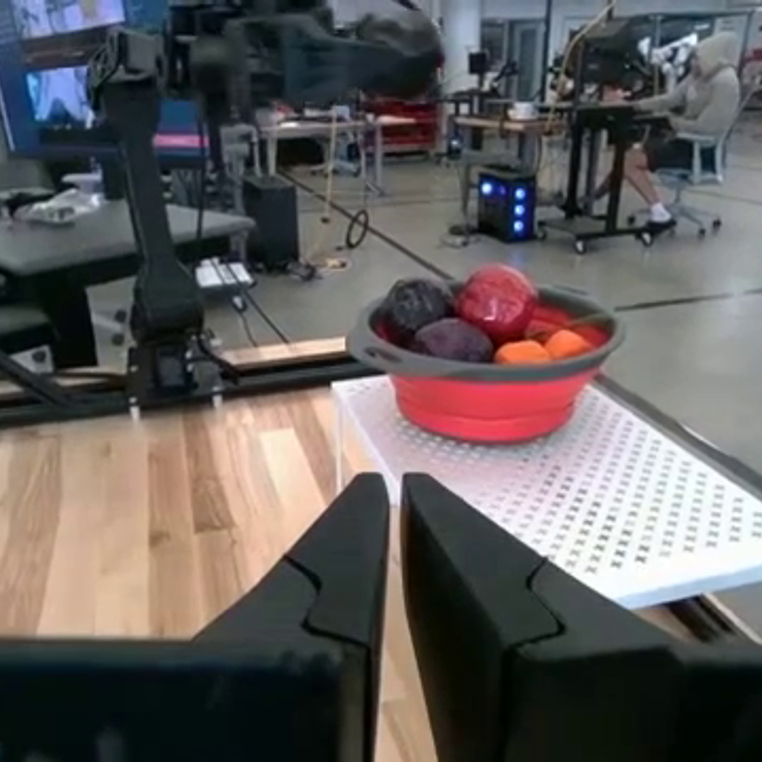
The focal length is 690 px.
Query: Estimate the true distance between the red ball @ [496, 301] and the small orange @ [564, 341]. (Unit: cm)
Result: 5.7 centimeters
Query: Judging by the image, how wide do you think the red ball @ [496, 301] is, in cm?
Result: 6.0 centimeters
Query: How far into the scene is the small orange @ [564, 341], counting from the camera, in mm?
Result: 501 millimeters
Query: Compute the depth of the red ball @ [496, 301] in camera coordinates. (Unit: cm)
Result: 51.3 centimeters
